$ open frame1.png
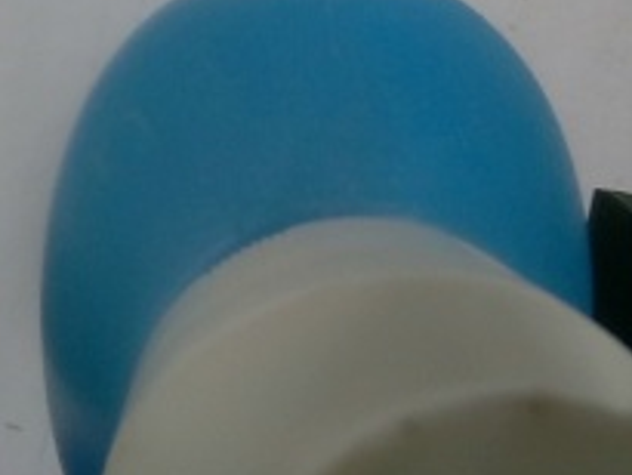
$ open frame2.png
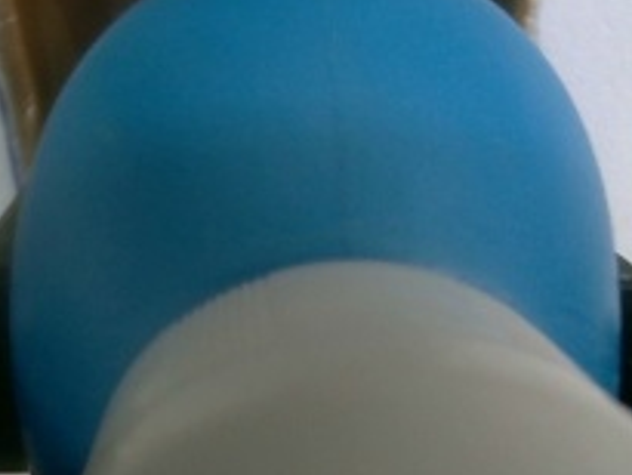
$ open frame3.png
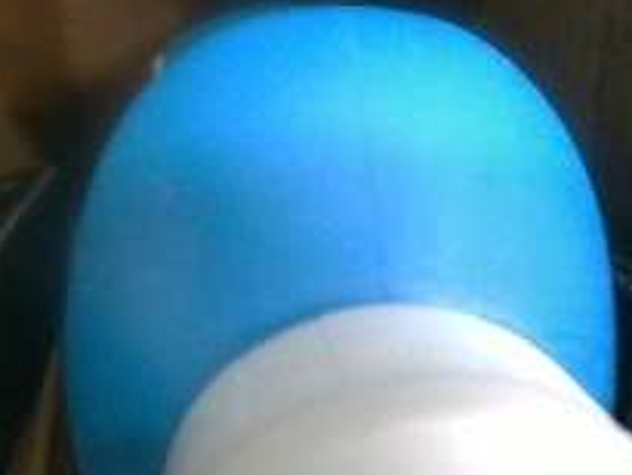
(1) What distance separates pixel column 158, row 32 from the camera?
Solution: 0.202 metres.
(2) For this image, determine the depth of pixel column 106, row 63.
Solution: 0.202 metres.
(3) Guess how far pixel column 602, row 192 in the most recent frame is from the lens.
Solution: 0.094 metres.
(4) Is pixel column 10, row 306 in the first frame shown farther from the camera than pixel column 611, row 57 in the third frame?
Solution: Yes.
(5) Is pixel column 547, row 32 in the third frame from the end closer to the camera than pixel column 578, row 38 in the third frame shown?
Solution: No.
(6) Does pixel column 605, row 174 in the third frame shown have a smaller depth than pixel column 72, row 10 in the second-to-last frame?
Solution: Yes.
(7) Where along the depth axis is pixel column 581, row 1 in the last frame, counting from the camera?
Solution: 0.094 metres.
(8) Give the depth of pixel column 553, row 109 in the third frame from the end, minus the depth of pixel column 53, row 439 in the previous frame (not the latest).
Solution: 0.145 metres.
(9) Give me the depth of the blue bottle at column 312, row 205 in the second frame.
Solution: 0.075 metres.
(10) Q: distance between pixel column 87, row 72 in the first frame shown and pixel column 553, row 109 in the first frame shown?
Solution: 0.148 metres.
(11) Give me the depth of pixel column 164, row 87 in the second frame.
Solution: 0.077 metres.
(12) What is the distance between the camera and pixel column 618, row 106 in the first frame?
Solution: 0.231 metres.
